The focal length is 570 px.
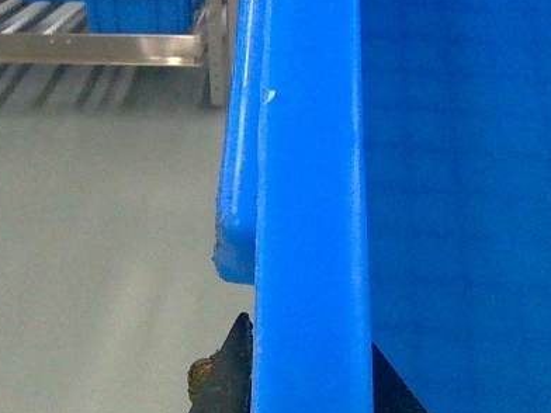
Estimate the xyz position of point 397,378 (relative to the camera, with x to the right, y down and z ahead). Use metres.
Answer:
(0.017, 0.025, 0.082)

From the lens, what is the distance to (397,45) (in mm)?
281

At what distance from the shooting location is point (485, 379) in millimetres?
230

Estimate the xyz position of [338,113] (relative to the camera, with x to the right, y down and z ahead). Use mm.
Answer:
(9, -13, 81)

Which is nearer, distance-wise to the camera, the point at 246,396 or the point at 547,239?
the point at 246,396

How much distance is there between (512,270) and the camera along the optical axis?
246 millimetres

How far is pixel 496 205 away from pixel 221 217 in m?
0.20

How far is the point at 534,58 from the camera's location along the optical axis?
28.3cm

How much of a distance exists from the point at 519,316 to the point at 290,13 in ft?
0.64

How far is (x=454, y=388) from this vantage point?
229mm

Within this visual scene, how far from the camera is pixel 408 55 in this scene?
0.28 meters

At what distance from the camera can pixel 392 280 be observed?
244mm

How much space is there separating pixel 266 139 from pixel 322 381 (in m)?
0.03

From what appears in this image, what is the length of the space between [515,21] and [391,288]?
0.15 meters

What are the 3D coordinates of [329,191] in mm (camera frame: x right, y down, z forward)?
(7, -2, 77)

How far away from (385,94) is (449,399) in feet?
0.45

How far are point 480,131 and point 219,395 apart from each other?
0.22m

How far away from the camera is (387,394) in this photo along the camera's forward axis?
8.3 centimetres

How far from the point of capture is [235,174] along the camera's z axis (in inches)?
3.44

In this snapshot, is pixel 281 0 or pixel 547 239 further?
pixel 547 239
